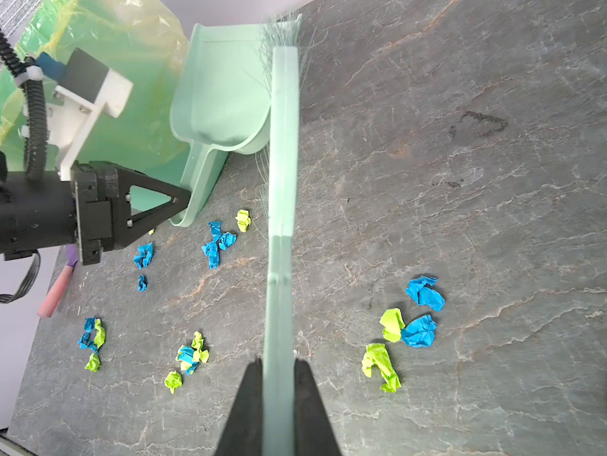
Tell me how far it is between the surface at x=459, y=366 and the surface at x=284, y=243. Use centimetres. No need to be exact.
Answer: It comes to 25 centimeters.
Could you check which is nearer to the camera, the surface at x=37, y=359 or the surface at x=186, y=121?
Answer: The surface at x=186, y=121 is closest.
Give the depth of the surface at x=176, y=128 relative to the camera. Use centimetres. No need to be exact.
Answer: It's about 31 centimeters away.
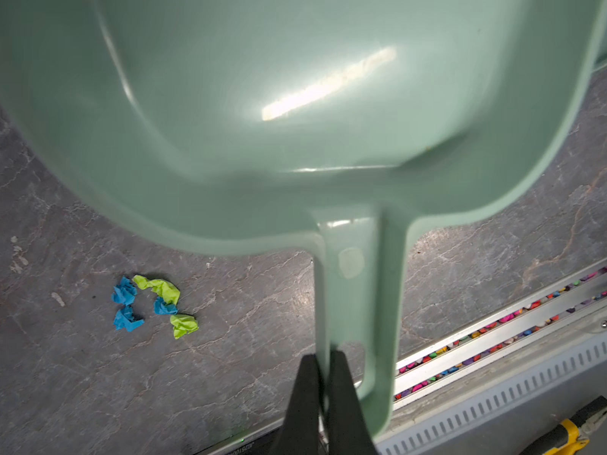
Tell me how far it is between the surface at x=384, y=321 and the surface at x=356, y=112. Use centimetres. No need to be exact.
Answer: It comes to 6 centimeters.
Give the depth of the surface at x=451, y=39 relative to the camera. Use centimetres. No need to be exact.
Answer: It's about 7 centimeters away.
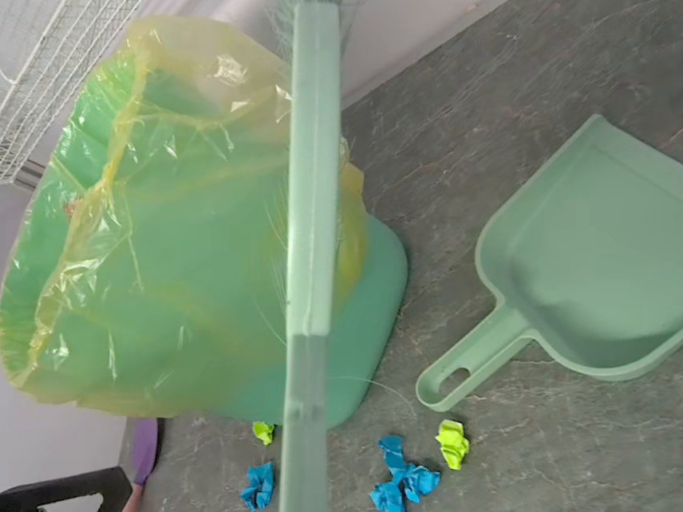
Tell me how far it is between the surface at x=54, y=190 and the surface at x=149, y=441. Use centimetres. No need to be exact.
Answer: It comes to 37 centimeters.
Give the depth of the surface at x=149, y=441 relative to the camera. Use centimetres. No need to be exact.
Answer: It's about 68 centimeters away.
